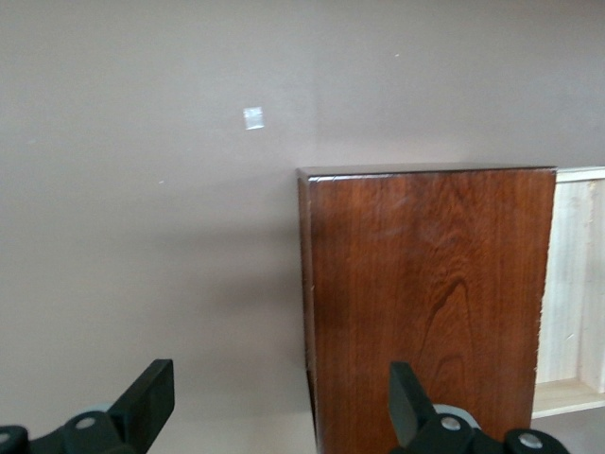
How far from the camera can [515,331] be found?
40.5 centimetres

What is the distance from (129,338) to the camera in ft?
1.919

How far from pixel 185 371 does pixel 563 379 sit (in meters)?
0.586

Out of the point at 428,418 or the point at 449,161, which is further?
the point at 449,161

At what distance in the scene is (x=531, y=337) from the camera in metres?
0.408

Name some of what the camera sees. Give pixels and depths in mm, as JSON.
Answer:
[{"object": "drawer", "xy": [577, 284], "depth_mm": 509}, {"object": "box", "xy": [425, 284], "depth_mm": 383}]

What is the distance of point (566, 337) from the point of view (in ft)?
1.723

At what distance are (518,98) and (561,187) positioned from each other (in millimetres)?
173

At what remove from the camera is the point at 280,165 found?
1.811 ft

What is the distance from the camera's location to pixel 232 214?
22.04 inches

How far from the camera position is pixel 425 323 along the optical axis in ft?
1.287

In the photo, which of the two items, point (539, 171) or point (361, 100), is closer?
point (539, 171)

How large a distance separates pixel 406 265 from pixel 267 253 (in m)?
0.259

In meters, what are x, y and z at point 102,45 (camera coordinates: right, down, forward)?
(-0.278, -0.254, 0.498)

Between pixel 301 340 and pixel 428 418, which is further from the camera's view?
pixel 301 340

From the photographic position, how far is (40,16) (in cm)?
48.4

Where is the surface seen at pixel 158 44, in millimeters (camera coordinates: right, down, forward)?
(-204, -258, 504)

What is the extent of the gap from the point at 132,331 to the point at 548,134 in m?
0.736
